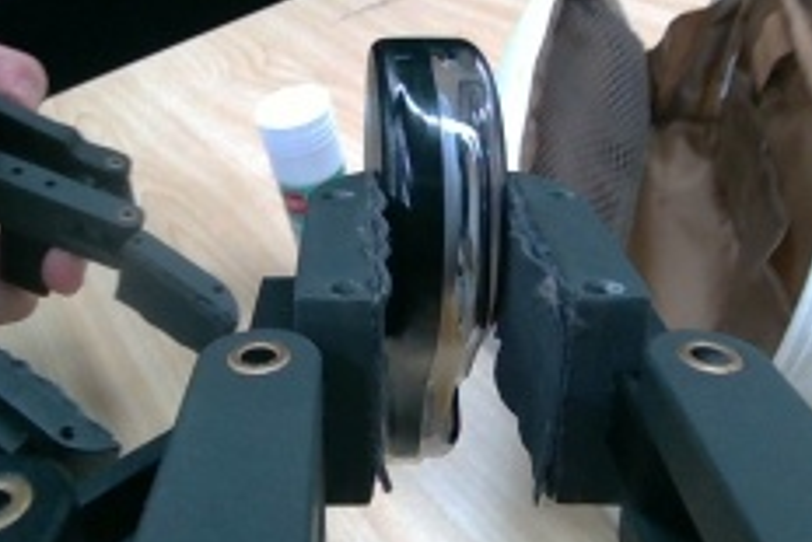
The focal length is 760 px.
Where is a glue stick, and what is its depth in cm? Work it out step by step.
Position in the image: (292, 113)
Edges: (275, 168), (338, 147)
Size in pixels = sqrt((338 - 275)^2 + (168 - 147)^2) = 66 px
Physical size: about 2.3 cm
Depth = focal length * physical size / size in pixels = 760 * 2.3 / 66 = 26.5 cm
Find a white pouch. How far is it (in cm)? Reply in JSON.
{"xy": [736, 124], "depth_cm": 27.7}
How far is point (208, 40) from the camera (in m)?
0.570
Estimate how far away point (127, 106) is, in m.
0.503
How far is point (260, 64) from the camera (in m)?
0.518
